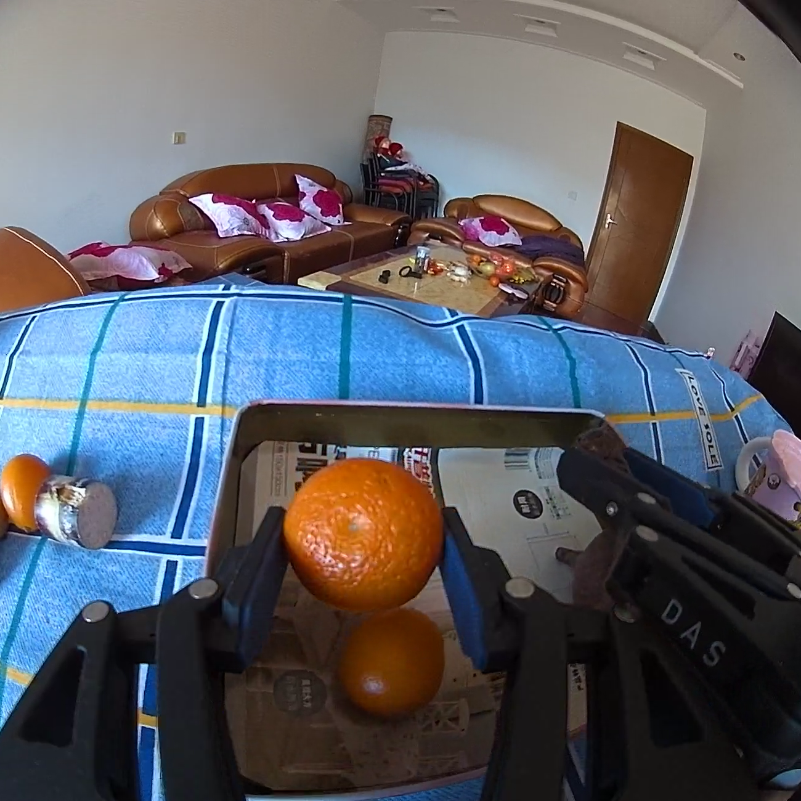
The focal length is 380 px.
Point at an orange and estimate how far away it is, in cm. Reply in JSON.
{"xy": [360, 527], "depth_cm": 9.4}
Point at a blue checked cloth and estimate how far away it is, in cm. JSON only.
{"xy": [127, 390], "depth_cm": 18.9}
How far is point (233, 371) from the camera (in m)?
0.20
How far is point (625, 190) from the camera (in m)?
2.57
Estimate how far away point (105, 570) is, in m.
0.13
